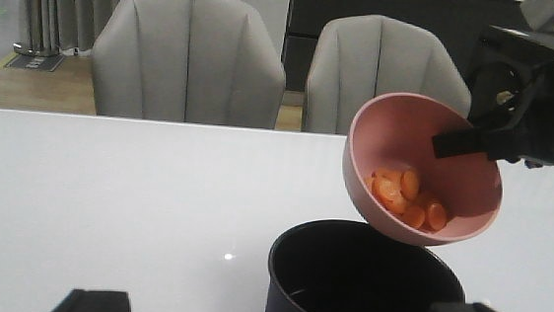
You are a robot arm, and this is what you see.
The pink bowl at (394, 127) measures 12.9 cm across.
The camera is separated from the pink bowl at (394, 127) by 41.7 cm.
